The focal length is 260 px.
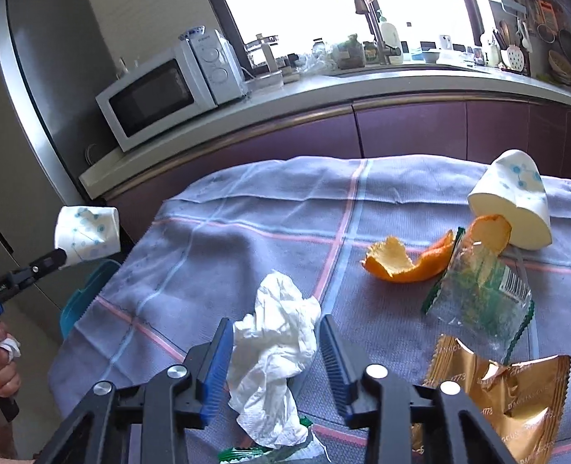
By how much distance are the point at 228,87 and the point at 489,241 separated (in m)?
0.75

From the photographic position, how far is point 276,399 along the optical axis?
11.6 cm

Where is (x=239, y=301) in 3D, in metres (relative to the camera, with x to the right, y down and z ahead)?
(-0.037, 0.056, 0.199)

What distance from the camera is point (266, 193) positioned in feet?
1.01

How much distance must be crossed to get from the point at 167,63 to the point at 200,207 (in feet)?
1.88

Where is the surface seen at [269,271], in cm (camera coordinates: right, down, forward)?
(-1.4, 3.3, 21.5)

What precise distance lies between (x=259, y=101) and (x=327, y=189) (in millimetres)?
395

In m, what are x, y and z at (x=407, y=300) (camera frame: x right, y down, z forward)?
(0.085, 0.045, 0.158)

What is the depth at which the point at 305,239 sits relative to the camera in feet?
0.78

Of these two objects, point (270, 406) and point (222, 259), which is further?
point (222, 259)

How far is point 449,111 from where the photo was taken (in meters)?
0.51

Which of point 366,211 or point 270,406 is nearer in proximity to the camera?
point 270,406

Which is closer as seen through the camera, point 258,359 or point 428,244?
point 258,359

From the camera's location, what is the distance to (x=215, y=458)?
10.3 centimetres

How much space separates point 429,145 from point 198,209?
23.19 inches

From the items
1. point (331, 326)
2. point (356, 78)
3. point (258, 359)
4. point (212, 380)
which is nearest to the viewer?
point (212, 380)

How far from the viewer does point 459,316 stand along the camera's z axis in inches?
4.94

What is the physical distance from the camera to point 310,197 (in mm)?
283

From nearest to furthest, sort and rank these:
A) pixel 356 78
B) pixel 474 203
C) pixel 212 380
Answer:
pixel 212 380 → pixel 474 203 → pixel 356 78

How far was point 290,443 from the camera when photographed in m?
0.10

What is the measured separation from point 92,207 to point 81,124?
66.3 centimetres

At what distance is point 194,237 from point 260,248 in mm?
91

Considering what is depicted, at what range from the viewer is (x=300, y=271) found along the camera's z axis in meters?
0.21
